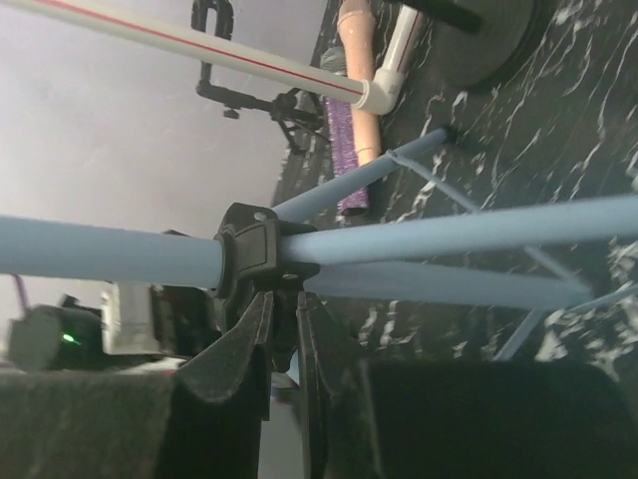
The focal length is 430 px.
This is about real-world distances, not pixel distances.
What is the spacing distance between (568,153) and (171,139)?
0.626 meters

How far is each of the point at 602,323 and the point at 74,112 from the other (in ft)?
2.436

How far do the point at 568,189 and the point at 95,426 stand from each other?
0.364 m

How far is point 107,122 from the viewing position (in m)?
0.699

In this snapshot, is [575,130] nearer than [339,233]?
No

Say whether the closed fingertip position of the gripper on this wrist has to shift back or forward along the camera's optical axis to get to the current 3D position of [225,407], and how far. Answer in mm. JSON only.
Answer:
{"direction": "back", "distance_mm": 105}

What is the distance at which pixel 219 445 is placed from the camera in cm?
4.7

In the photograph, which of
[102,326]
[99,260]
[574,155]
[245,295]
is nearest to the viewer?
[99,260]

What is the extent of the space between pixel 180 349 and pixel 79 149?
0.500 m

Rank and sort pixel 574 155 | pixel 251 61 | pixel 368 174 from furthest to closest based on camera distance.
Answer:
pixel 251 61 → pixel 574 155 → pixel 368 174

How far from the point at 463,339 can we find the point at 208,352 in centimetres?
35.1

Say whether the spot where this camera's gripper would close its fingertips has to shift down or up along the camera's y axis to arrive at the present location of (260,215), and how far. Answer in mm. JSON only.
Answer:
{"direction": "up", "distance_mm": 30}

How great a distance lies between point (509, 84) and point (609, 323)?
212 mm

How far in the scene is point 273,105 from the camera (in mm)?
609

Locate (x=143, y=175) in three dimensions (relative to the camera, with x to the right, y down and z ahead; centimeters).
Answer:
(-31.8, -11.6, 76.0)

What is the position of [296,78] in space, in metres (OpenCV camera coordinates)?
(-0.024, -0.168, 0.453)

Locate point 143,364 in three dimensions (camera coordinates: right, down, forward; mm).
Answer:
(-165, 117, 393)

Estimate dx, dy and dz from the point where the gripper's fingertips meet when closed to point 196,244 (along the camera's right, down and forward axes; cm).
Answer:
(-3.4, -1.9, 0.9)

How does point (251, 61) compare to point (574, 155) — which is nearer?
point (574, 155)

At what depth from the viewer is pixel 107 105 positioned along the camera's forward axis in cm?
68.8

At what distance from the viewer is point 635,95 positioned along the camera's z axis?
0.298 meters

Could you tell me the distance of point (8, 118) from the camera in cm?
63.8

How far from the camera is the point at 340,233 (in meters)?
0.155

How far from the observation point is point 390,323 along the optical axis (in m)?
0.487

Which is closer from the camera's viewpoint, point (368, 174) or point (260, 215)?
point (260, 215)

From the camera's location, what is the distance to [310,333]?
0.330ft

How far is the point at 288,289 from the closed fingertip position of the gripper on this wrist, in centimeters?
1.2
